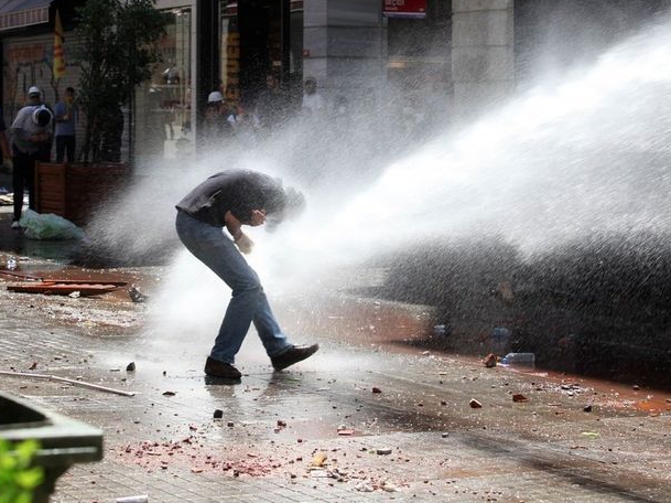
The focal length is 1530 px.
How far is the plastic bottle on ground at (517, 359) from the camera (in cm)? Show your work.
Edge pixels: (501, 360), (535, 360)
Physical span: about 21.8 cm
Span in the image = 535 - 501 = 34 px
Depth = focal length * physical span / span in the image = 1530 * 21.8 / 34 = 981.0 cm
